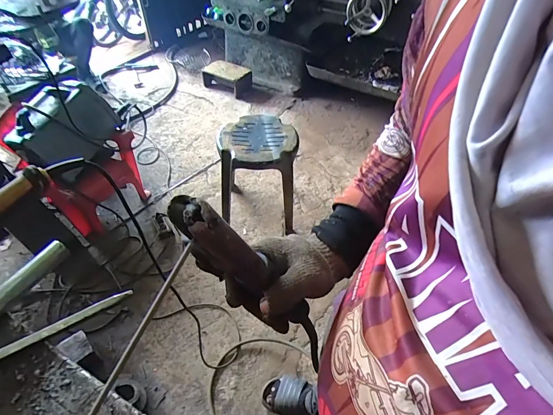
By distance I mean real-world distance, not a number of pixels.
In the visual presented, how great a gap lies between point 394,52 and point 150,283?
1993 millimetres

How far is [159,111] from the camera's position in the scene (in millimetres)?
2139

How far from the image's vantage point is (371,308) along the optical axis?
260 mm

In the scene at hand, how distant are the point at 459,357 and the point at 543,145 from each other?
0.415 ft

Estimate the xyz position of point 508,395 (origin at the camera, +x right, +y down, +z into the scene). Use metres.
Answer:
(0.123, 0.099, 0.178)

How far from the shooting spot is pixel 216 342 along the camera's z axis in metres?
1.221

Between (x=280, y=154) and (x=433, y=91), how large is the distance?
104.8cm

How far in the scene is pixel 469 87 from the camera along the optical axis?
0.547ft

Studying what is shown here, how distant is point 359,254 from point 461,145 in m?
0.235

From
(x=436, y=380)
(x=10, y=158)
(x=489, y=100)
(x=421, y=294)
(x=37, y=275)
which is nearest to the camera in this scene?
(x=489, y=100)

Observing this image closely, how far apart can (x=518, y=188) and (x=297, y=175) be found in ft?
5.515

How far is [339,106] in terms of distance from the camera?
223.4cm

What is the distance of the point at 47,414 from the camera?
299mm

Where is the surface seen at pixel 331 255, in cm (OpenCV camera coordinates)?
(6.1, 5.2, 36.7)

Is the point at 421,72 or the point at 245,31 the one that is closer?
the point at 421,72

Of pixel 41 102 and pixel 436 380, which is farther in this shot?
pixel 41 102

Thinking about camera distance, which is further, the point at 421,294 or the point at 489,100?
the point at 421,294

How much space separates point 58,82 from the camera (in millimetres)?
1325

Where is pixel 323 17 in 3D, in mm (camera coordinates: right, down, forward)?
(272, -1104, 1947)

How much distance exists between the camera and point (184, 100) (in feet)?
7.290

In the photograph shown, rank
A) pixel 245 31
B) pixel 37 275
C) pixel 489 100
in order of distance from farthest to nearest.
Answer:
pixel 245 31 > pixel 37 275 > pixel 489 100

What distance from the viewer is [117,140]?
1.449 m

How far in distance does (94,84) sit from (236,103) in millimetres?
951
